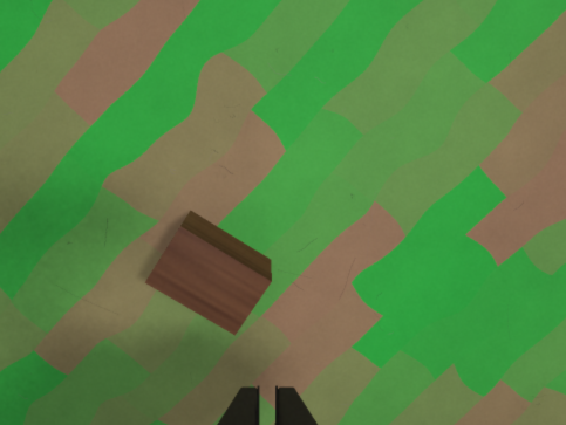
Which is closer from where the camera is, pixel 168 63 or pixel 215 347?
pixel 168 63

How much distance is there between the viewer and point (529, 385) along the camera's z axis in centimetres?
26.6

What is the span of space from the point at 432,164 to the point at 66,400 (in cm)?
20.6

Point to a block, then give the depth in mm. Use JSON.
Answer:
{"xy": [212, 273], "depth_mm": 218}

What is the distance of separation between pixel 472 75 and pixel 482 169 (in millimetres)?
41

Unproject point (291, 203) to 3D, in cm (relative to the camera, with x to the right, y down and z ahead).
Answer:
(0.4, -0.4, 24.2)

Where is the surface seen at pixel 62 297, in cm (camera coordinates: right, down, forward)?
(-10.2, 4.0, 24.9)

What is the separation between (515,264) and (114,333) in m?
0.190

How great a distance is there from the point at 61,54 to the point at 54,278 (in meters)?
0.099

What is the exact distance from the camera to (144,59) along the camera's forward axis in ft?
0.742

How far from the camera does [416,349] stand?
260mm

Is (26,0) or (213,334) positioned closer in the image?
(26,0)

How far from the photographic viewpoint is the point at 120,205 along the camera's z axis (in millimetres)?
240

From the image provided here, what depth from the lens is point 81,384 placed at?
0.850 ft

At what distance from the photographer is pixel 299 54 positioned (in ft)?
0.747

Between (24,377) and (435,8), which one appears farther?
(24,377)

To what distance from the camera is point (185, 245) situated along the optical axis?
21.5 cm

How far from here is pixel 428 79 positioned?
0.232 m
